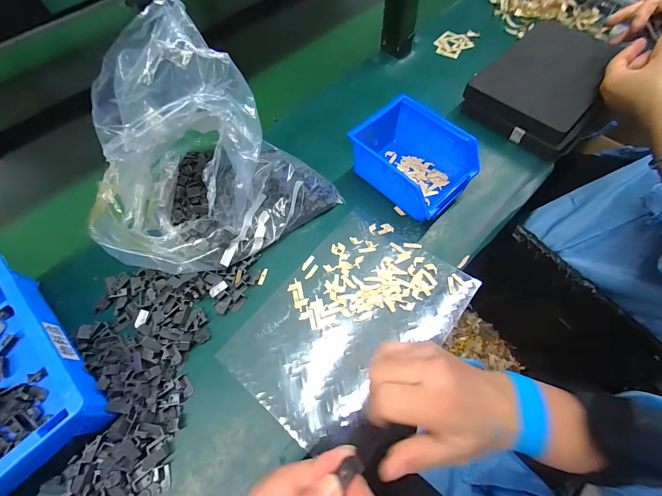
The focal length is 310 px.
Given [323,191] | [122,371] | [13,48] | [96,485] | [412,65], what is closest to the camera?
[96,485]

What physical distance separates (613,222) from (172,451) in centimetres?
69.2

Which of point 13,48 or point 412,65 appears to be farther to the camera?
point 13,48

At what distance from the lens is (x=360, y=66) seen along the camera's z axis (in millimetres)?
537

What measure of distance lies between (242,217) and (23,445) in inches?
10.22

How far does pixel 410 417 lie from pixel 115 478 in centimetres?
27.4

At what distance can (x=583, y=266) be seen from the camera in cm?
54.0

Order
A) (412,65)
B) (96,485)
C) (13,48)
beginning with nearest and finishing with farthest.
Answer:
(96,485), (412,65), (13,48)

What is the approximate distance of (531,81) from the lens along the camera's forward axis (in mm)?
464

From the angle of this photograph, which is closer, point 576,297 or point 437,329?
point 437,329

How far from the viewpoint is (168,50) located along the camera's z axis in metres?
0.260

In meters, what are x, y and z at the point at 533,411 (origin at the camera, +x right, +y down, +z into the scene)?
(0.142, 0.115, 0.215)

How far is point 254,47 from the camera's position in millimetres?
674

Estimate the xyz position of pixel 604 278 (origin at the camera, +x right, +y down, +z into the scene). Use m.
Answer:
(0.450, 0.051, 0.501)

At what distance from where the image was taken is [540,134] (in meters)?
0.434

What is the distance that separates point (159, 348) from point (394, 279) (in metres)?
0.269

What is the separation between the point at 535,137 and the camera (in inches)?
17.28

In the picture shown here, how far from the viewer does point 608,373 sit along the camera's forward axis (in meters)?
0.509

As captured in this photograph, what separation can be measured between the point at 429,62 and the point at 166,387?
640 mm

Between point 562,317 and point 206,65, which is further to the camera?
point 562,317

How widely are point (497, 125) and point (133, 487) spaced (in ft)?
2.040

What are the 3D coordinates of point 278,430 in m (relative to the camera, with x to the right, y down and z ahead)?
(-0.052, 0.178, 0.298)

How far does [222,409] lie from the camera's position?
310mm
